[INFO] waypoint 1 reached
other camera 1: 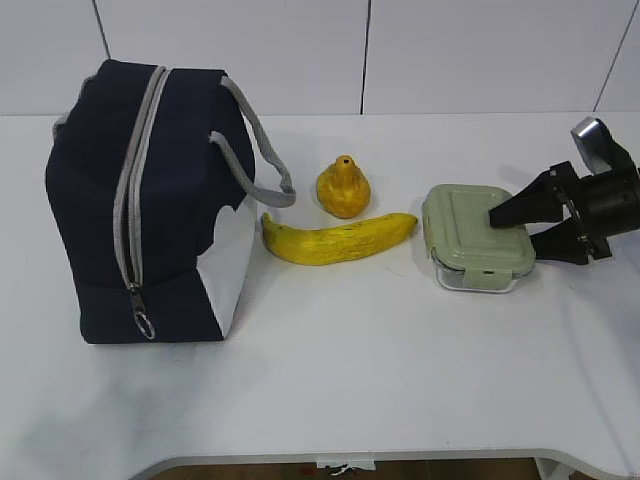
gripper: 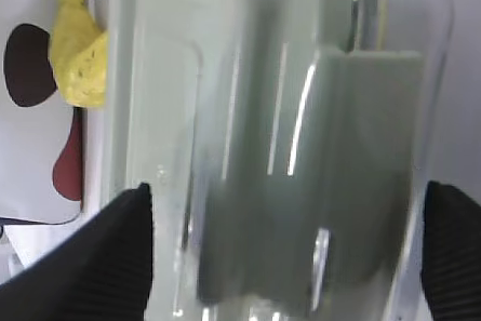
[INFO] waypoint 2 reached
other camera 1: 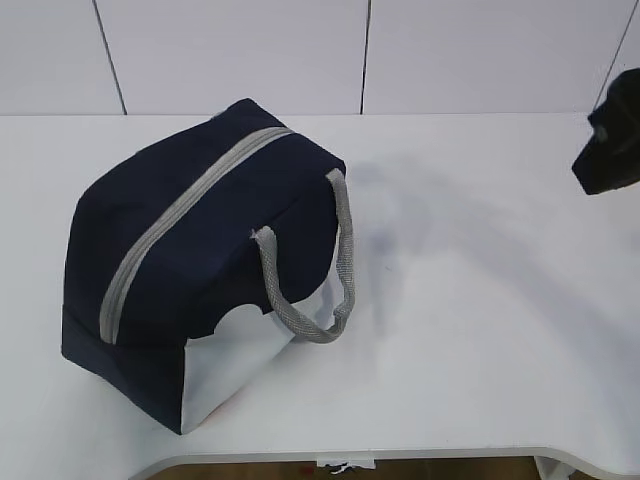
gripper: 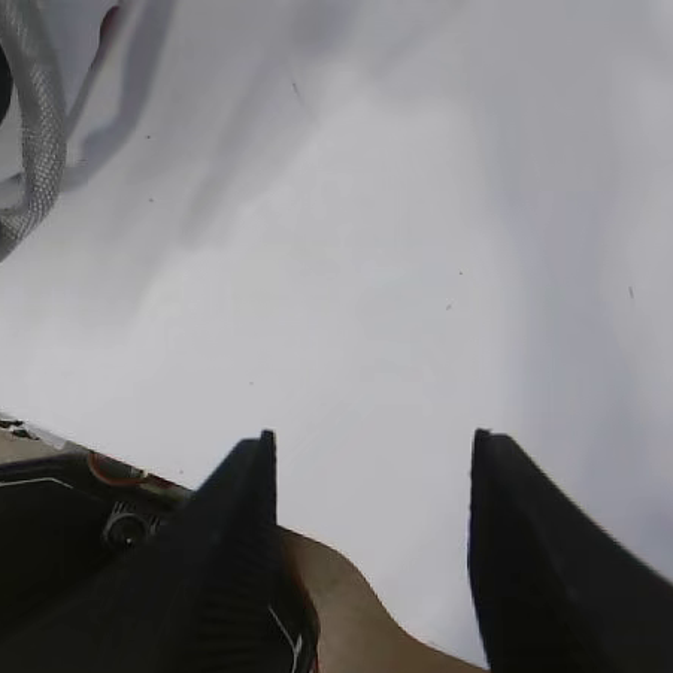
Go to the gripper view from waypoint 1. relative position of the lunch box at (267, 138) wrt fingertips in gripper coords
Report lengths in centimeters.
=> left 0.3, then up 2.6, then back 1.0
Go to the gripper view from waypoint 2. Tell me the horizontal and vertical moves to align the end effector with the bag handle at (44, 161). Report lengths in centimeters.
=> left 12.4, then up 1.4
